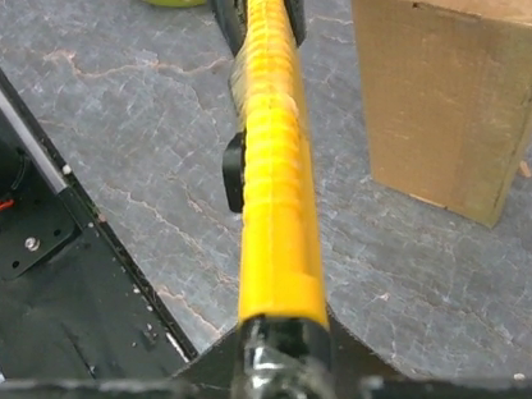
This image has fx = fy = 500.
lateral move to align with the box at (x=462, y=8):
right by 73 millimetres
tool tip to the box at (x=462, y=8) along axis:
123 millimetres
